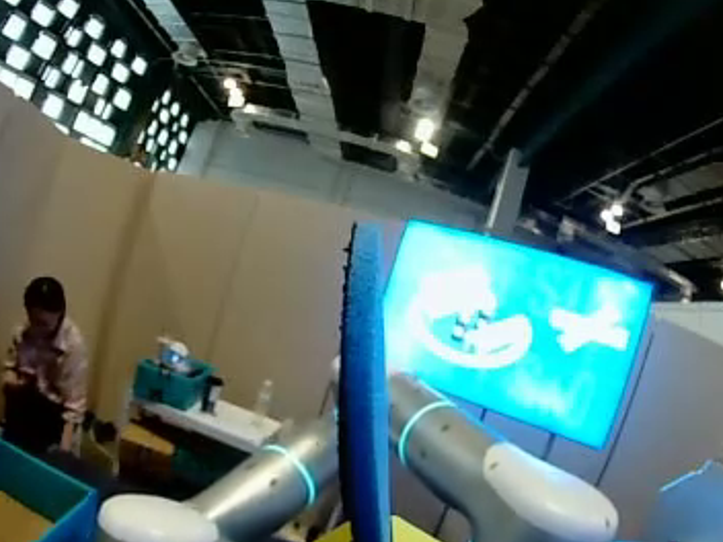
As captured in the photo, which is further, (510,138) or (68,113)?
(510,138)

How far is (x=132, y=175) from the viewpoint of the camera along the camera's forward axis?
2.607m

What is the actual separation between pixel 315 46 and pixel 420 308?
460.8 centimetres

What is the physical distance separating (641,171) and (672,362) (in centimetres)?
433.4

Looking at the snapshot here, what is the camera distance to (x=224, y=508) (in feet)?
1.206

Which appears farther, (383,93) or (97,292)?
(383,93)

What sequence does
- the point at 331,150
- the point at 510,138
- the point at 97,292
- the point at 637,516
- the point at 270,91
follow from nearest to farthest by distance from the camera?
the point at 637,516
the point at 97,292
the point at 510,138
the point at 270,91
the point at 331,150

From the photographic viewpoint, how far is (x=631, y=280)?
1.398 metres

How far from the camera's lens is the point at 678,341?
6.346 feet

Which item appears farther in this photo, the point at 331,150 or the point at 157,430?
the point at 331,150

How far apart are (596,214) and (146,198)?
6.617 metres

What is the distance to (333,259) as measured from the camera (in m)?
2.388

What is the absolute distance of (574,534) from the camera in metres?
0.263

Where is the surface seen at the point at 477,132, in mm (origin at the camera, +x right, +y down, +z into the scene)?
(1736, -2192, 6326)

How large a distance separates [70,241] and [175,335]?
0.906m

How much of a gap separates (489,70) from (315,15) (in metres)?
2.224

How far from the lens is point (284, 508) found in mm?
404

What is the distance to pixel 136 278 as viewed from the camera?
2586 mm

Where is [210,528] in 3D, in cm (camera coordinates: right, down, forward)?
(-11.3, 18.0, 26.0)

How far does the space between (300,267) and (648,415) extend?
83.59 inches

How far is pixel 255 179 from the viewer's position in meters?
7.609

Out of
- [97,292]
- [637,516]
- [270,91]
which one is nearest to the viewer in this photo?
[637,516]

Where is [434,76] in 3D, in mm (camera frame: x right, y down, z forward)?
(865, -2468, 5024)
